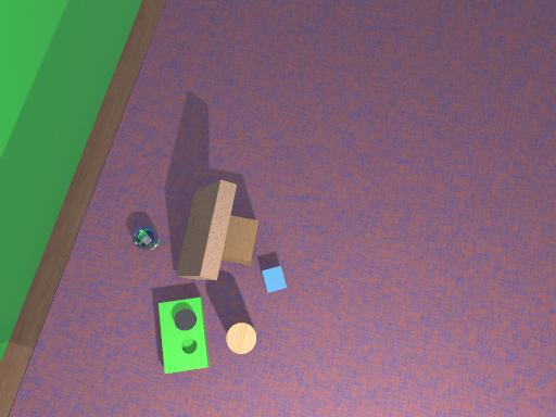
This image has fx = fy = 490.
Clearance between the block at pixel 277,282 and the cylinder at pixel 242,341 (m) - 0.05 m
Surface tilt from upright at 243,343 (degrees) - 90 degrees
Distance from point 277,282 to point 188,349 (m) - 0.15 m
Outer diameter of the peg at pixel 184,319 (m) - 0.03 m
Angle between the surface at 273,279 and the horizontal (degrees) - 0 degrees
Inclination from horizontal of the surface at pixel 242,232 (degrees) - 0 degrees
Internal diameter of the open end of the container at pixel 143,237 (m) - 0.03 m
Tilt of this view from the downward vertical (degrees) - 13 degrees
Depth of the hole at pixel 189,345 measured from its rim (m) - 0.01 m
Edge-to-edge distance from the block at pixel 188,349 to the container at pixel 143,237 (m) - 0.08 m
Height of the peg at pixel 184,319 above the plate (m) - 0.01 m
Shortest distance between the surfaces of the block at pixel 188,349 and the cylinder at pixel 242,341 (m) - 0.03 m
